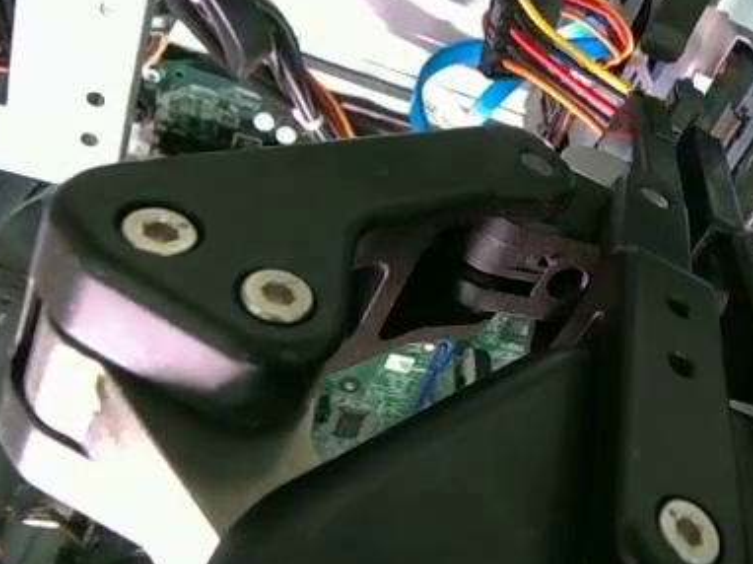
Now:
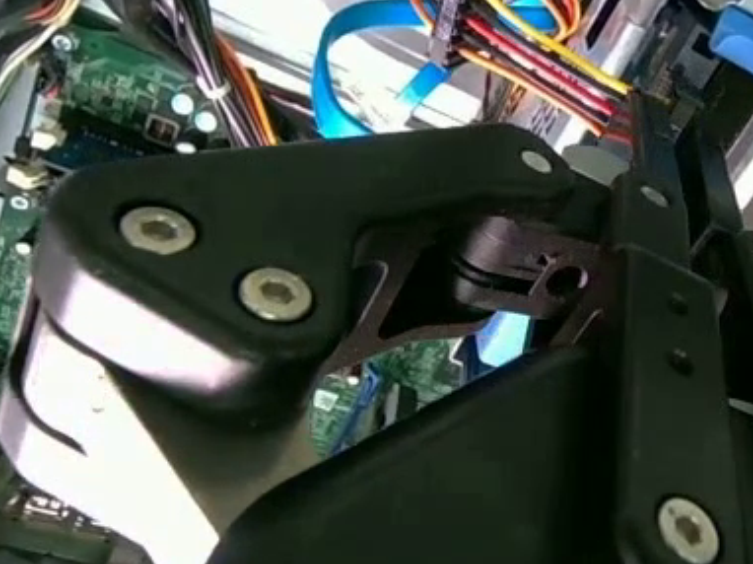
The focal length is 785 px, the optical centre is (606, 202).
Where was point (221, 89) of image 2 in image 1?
[318, 120]
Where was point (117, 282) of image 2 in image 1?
on the gripper
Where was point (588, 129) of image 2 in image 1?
hidden
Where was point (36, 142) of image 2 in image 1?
hidden
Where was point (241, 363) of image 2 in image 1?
on the gripper
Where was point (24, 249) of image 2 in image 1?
hidden
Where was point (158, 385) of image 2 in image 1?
on the gripper
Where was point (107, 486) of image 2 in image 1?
on the gripper
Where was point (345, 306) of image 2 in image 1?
on the gripper
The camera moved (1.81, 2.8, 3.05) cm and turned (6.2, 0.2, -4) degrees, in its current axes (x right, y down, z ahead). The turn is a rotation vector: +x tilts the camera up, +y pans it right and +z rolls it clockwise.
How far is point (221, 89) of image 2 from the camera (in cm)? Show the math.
Same point in image 1: (318, 120)
Lens distortion: small
With the camera's turn undone = (318, 120) rotated by (-6.2, -0.2, 4) degrees = (320, 185)
Parallax in x = 320 - 221 = 99 px
Pixels from centre = 320 - 606 = -286 px
Depth = (focal length * move right - pixels from centre * move ahead) / parallax = (785 * 1.81 - (-286) * 3.05) / 99 = (1420.85 - (-872.3)) / 99 = 2293.15 / 99 = 23.2 cm
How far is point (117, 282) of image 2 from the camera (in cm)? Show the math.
Same point in image 1: it moves with the camera, so can't triangulate
Estimated depth ~ 6.5 cm
